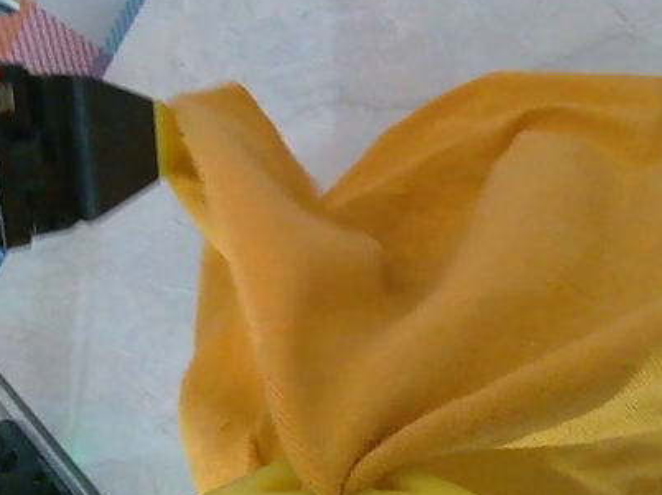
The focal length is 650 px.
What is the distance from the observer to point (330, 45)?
0.516 meters

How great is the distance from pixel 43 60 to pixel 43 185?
542 millimetres

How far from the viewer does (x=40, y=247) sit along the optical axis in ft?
2.159

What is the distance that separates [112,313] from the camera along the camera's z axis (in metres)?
0.557

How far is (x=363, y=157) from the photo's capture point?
433 mm

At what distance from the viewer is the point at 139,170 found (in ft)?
0.888

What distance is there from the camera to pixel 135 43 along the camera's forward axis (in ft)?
2.247

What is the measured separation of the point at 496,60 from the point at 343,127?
0.119 meters

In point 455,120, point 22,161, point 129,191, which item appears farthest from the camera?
point 455,120

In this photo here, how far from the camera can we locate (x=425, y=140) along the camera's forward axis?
15.79 inches

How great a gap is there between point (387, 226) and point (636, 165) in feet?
0.454

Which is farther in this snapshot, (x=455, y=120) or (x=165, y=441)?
(x=165, y=441)

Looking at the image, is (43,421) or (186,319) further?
(43,421)

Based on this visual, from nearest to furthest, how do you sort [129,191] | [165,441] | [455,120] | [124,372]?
1. [129,191]
2. [455,120]
3. [165,441]
4. [124,372]

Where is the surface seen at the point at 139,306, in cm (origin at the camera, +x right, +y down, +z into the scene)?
(-16.0, 4.9, 54.0)

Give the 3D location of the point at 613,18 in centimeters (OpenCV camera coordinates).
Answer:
(17.0, -13.7, 38.5)

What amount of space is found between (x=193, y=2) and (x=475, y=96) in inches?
14.78

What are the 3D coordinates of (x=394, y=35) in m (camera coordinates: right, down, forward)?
(0.047, -0.158, 0.480)

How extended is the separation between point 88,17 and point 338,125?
0.411 meters

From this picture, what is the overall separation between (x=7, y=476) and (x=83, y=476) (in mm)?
55

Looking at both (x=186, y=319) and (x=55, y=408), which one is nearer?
(x=186, y=319)

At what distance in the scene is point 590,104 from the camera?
1.125 ft

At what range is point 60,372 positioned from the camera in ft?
1.868
